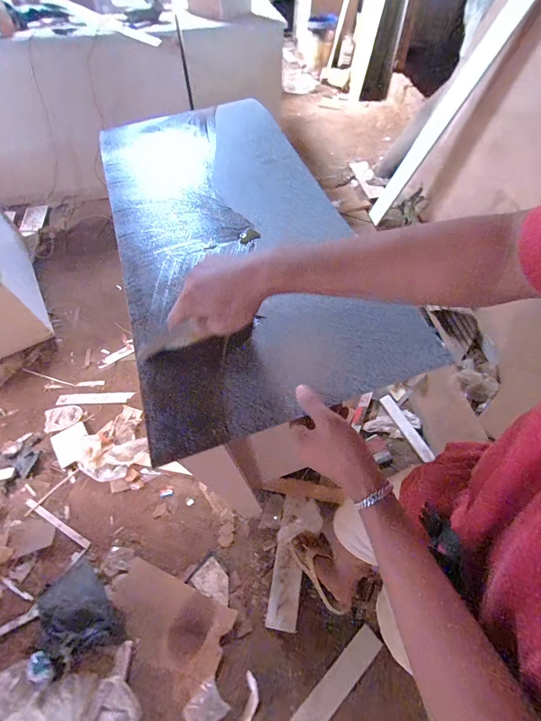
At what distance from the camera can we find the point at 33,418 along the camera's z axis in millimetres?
1572

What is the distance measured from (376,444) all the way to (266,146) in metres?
1.244

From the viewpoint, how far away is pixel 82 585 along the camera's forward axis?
1.136 m

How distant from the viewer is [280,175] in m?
0.677

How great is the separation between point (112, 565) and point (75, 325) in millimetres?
1332

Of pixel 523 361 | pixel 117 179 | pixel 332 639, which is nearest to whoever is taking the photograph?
pixel 117 179

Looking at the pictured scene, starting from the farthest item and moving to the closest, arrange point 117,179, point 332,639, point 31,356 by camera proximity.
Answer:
point 31,356 → point 332,639 → point 117,179

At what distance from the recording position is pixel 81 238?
84.39 inches

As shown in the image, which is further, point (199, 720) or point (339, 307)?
point (199, 720)

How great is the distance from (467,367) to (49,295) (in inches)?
96.97

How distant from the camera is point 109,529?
1264 millimetres

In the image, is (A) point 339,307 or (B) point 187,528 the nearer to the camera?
(A) point 339,307

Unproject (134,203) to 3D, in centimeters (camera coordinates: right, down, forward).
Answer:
(-28.4, -32.6, 65.6)

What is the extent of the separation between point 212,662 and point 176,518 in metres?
0.472

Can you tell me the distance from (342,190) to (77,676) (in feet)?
10.206

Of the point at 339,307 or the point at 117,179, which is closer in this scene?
the point at 339,307

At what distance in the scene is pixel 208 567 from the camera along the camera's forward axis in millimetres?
1191

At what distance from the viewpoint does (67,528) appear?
1.275m

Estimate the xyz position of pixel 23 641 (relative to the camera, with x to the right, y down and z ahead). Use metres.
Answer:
(-0.839, 0.957, 1.071)

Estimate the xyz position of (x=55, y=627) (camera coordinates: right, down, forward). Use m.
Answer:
(-0.725, 0.901, 1.062)

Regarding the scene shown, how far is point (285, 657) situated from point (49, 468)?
1.221 meters

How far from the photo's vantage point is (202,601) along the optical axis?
3.759ft

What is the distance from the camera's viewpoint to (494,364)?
4.938 ft
